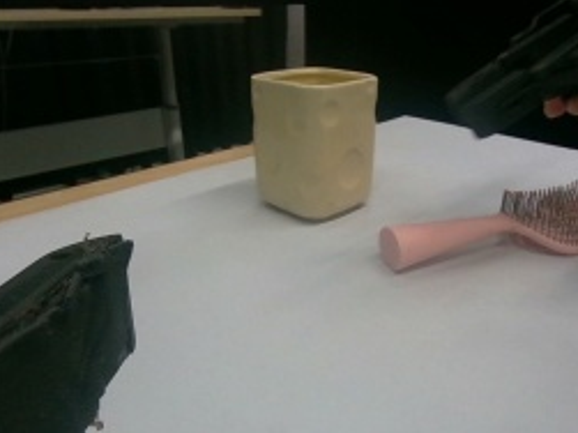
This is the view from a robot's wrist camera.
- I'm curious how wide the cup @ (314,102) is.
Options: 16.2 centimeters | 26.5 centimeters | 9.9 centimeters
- 9.9 centimeters
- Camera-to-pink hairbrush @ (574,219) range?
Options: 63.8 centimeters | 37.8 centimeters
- 37.8 centimeters
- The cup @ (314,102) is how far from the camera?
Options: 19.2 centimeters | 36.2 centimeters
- 36.2 centimeters
